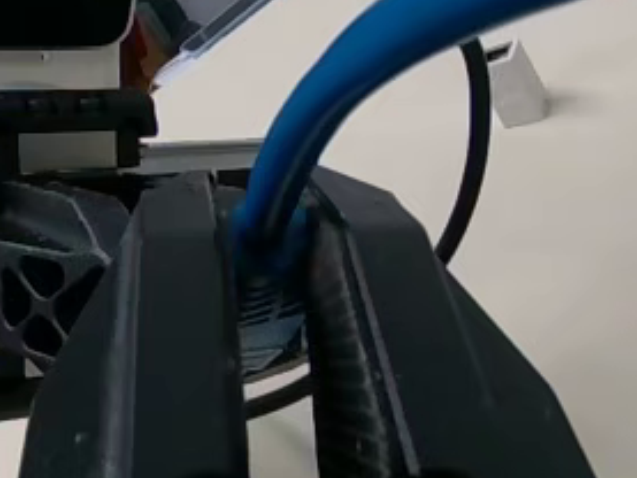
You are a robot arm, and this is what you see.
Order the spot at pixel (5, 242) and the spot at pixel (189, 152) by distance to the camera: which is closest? Between the spot at pixel (5, 242) and the spot at pixel (189, 152), the one closer to the camera is the spot at pixel (5, 242).
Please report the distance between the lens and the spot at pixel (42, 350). The estimated depth of the spot at pixel (42, 350) from the camera is 0.131 m.
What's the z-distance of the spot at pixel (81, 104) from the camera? Measured from the camera, the spot at pixel (81, 104) is 0.159 m away.
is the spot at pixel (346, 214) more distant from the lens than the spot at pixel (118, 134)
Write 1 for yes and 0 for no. 0
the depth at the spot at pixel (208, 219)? The depth at the spot at pixel (208, 219) is 0.078 m.
